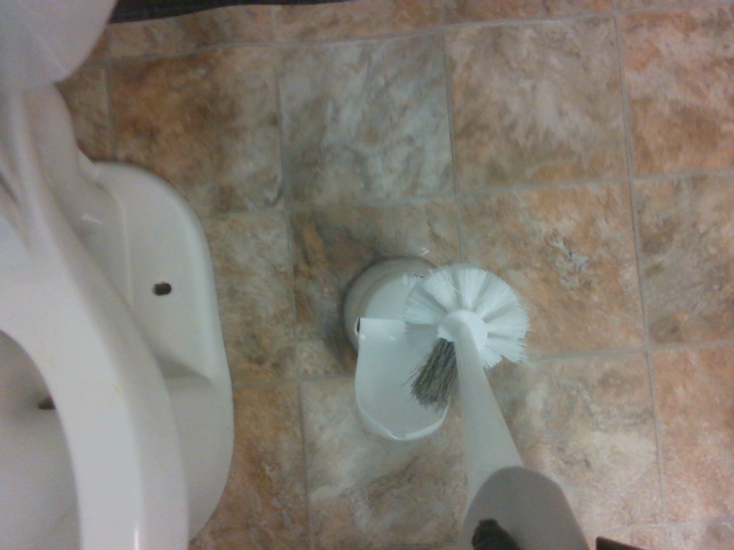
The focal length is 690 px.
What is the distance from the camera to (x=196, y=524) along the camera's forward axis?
0.75 meters

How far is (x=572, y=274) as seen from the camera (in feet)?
2.52

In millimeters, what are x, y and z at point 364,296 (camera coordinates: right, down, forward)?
(-4, 28, 662)

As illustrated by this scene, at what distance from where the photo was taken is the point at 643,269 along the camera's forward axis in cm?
76.8

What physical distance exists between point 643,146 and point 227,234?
47.1cm

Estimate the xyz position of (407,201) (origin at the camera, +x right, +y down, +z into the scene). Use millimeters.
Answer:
(44, -74, 778)

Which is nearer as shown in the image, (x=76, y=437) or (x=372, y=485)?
(x=76, y=437)

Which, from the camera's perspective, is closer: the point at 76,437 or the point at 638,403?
the point at 76,437

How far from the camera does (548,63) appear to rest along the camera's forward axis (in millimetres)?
775

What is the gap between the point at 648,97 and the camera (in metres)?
0.77

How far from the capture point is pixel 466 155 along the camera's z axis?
77.7cm

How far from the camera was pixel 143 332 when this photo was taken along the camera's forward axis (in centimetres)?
76.2

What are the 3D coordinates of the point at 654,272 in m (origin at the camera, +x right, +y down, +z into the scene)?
(0.312, 0.006, 0.767)

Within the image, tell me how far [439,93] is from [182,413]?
43.8 cm

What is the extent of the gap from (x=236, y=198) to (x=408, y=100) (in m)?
0.22

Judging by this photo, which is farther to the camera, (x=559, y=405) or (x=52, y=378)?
(x=559, y=405)

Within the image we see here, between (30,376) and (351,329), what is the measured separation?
31.9cm

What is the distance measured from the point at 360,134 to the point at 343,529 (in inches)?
17.19

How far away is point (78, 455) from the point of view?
41.2 centimetres

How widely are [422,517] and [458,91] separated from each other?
472 millimetres

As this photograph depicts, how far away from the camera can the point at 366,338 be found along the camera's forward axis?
2.225 feet
